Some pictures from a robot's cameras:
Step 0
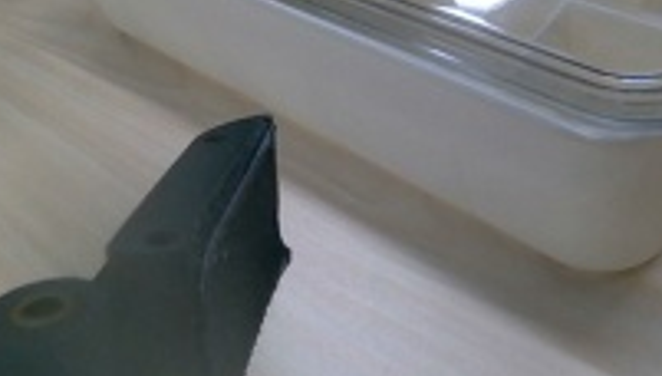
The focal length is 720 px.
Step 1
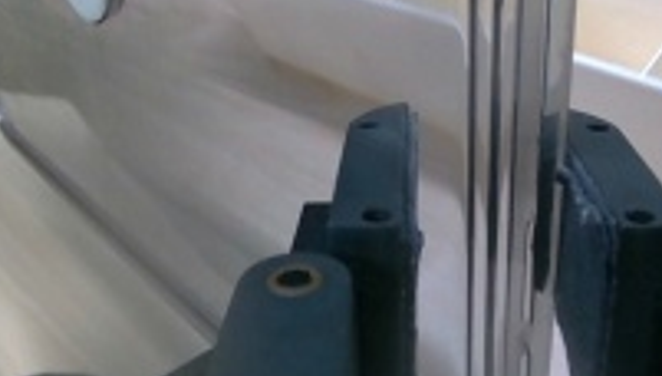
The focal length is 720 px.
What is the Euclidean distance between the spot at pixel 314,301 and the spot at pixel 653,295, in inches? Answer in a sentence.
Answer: The vector from the spot at pixel 314,301 to the spot at pixel 653,295 has a length of 1.4 inches.
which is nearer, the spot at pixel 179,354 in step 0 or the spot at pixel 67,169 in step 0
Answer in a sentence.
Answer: Of the two, the spot at pixel 179,354 in step 0 and the spot at pixel 67,169 in step 0, the one nearest the camera is the spot at pixel 179,354 in step 0.
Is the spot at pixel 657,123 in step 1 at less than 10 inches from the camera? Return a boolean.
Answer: true
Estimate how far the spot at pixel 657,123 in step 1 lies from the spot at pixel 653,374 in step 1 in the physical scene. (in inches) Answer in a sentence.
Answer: Measured in 3D, the distance from the spot at pixel 653,374 in step 1 to the spot at pixel 657,123 in step 1 is 5.1 inches.
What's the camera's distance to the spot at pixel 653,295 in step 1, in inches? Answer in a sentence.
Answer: The spot at pixel 653,295 in step 1 sits 2.9 inches from the camera.
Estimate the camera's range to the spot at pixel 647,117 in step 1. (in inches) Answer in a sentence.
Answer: The estimated depth of the spot at pixel 647,117 in step 1 from the camera is 7.4 inches.
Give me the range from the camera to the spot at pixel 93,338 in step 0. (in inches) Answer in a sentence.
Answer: The camera sees the spot at pixel 93,338 in step 0 at a depth of 2.6 inches.
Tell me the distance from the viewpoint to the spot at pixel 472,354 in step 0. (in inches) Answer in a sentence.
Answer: The spot at pixel 472,354 in step 0 appears at a camera distance of 8.2 inches.
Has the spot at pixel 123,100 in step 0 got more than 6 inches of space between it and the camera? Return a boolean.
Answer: true
